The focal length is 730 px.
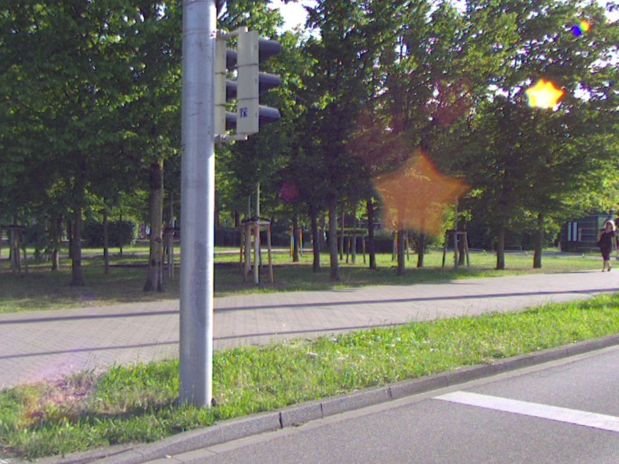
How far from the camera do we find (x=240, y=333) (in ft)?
30.3

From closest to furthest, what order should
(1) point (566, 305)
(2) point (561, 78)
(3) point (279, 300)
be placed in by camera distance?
(3) point (279, 300)
(1) point (566, 305)
(2) point (561, 78)

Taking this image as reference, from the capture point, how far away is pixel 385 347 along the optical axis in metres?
8.79

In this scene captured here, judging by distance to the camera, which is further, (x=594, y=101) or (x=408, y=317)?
(x=594, y=101)

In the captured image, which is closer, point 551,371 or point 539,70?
point 551,371

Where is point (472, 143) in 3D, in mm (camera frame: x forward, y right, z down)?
(23170, 4788, -2568)

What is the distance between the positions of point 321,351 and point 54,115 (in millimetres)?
9170

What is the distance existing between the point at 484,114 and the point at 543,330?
66.2 feet

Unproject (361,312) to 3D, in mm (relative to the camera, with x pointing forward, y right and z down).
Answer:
(11741, 780, 1226)

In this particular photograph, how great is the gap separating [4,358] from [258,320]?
13.4 feet

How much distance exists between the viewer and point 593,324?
12086 millimetres

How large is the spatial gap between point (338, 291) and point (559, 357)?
589 cm

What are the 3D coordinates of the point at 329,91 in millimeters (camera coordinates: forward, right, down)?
(18234, 435, -3301)

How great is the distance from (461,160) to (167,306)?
1465cm

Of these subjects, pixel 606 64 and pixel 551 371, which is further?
pixel 606 64

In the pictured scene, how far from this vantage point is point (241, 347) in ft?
26.3

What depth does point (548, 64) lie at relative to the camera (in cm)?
2607

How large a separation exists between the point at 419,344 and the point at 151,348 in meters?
3.27

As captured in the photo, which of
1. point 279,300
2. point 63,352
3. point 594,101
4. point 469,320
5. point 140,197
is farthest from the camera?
point 140,197

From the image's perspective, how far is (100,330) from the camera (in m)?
8.87

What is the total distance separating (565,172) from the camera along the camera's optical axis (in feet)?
82.9

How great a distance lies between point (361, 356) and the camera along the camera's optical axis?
8.04 metres

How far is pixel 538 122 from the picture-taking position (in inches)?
992
